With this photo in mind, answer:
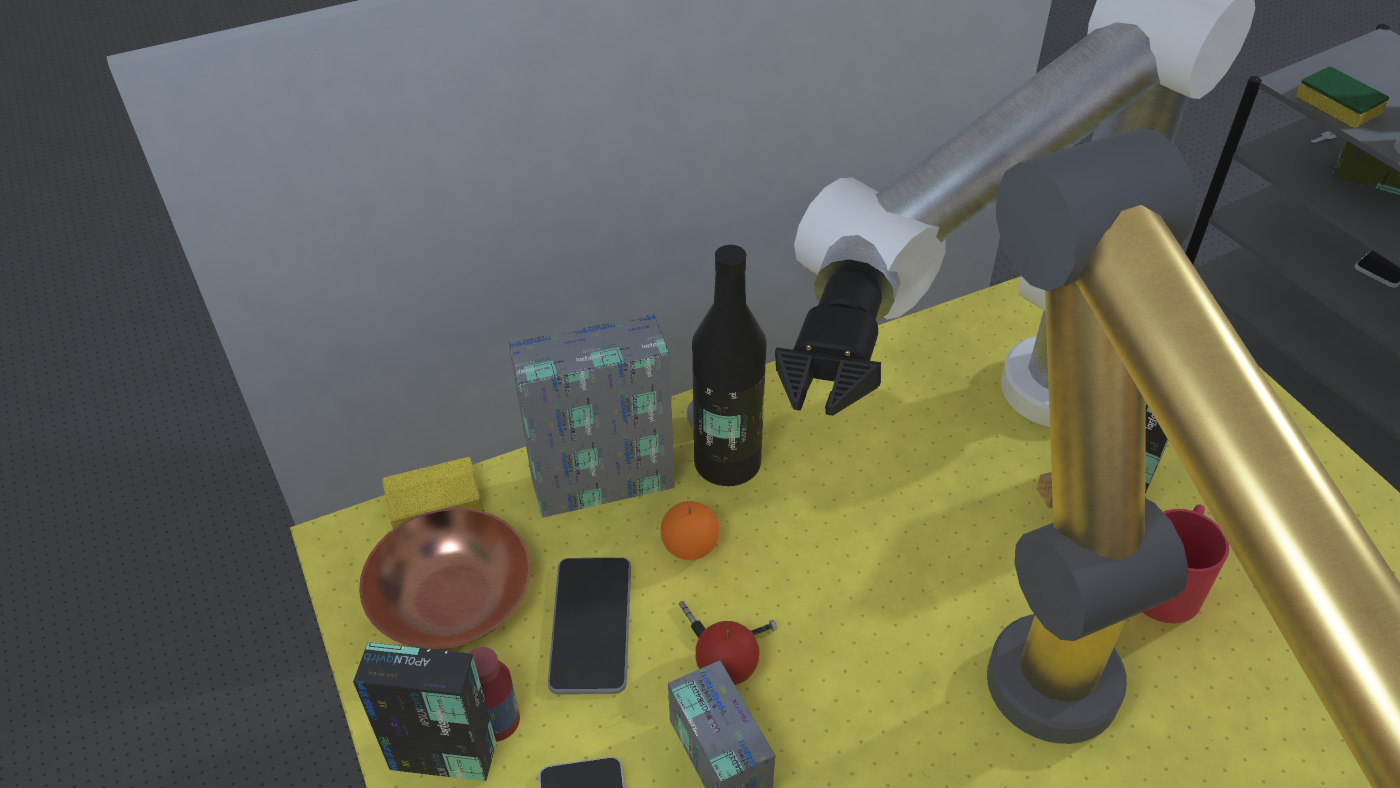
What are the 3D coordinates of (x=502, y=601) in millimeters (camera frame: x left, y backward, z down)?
(200, -1233, 211)

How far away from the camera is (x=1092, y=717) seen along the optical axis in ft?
3.647

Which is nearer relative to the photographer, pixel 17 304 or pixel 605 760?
pixel 605 760

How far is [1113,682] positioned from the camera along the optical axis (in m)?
1.136

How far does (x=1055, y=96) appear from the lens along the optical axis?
3.587ft

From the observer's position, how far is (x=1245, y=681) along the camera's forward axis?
3.856ft

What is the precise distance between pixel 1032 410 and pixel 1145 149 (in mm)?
570

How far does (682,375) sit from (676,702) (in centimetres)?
77.6

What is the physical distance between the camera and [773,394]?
1.444 metres

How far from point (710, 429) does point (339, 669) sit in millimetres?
443

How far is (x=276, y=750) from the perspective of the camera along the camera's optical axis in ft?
6.016

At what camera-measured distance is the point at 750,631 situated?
3.832ft

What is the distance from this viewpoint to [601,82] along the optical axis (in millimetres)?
1401

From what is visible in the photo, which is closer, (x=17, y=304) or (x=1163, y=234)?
(x=1163, y=234)

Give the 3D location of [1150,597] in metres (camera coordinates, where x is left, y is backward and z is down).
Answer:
(-0.371, -1.000, 0.168)

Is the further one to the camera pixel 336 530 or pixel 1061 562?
pixel 336 530

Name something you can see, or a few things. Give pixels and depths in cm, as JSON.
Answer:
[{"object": "box", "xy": [596, 413], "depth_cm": 122.5}]

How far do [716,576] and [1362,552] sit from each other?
669 mm
